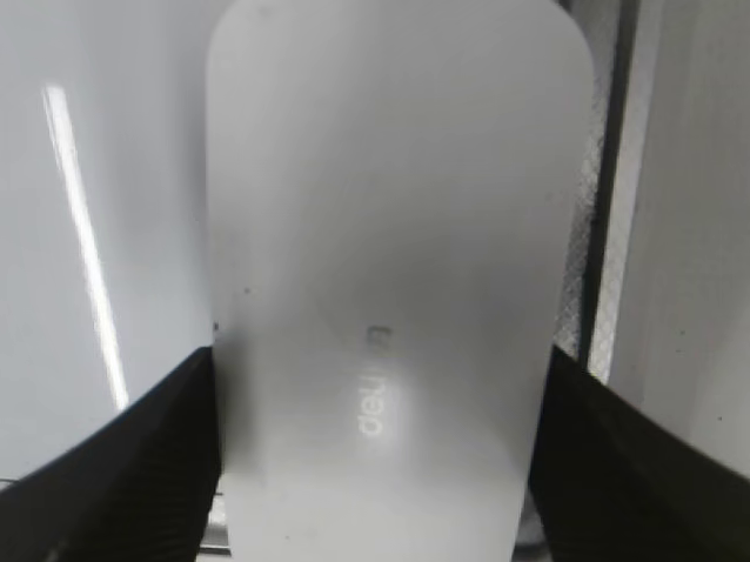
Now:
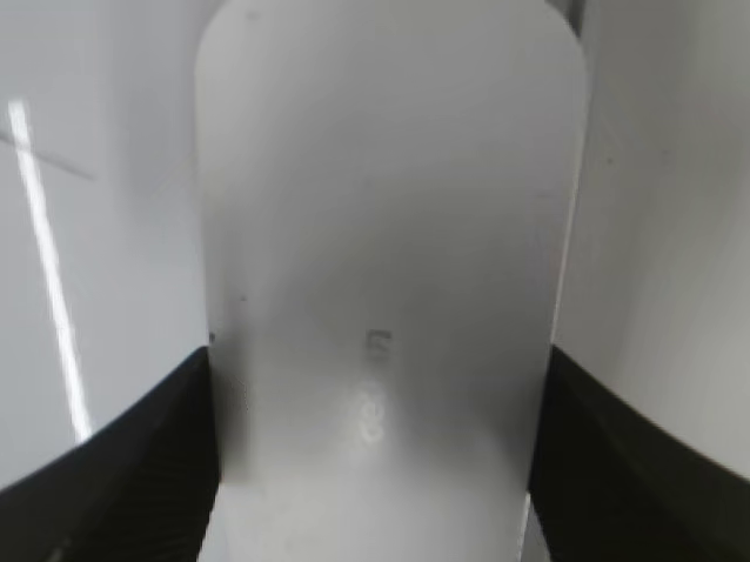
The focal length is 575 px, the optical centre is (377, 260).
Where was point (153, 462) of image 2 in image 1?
on the gripper
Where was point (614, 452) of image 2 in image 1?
on the gripper
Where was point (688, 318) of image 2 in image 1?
out of view
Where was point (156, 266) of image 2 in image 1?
out of view
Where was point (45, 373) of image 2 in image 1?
out of view
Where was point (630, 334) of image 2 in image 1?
out of view
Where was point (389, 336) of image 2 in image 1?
moved
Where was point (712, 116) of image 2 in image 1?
out of view
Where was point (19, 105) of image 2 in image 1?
out of view
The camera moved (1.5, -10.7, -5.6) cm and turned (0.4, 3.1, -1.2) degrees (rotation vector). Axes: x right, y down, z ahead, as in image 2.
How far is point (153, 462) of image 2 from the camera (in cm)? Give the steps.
Same point in image 1: it moves with the camera, so can't triangulate
Depth ≈ 8.0 cm
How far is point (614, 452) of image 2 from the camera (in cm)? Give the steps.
Same point in image 1: it moves with the camera, so can't triangulate
Depth ≈ 7.8 cm
